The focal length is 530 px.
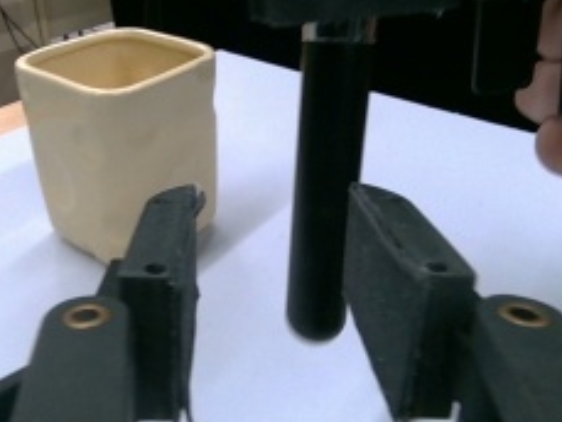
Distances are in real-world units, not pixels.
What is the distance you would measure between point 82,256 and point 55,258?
0.051 feet

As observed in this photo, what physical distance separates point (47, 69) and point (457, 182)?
0.281 m

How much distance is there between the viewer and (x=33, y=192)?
35.0cm

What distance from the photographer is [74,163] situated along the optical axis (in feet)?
0.835

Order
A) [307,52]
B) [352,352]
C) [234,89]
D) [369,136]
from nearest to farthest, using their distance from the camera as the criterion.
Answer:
[307,52]
[352,352]
[369,136]
[234,89]

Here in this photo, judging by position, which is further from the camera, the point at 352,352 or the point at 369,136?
the point at 369,136

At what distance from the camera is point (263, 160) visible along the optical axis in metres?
0.404

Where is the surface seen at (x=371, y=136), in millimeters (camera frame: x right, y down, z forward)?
(72, -61, 446)

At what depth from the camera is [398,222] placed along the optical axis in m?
0.089

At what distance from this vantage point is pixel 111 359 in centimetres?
6.1

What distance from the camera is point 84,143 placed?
243mm

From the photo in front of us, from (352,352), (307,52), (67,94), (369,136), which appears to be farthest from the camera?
(369,136)

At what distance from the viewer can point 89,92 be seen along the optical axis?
22.5cm

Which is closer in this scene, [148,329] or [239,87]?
[148,329]

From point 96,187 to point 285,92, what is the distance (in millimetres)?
297

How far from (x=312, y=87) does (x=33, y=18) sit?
5.162ft

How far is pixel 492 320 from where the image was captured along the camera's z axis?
0.231 ft

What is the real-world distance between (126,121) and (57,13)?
1483mm

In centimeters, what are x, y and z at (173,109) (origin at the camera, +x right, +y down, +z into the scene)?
(-5.3, -4.9, 25.2)

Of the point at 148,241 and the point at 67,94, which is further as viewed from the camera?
the point at 67,94

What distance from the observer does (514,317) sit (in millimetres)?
72

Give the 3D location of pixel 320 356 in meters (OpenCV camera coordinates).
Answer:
(0.017, 0.068, 0.254)

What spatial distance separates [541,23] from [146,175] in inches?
6.80
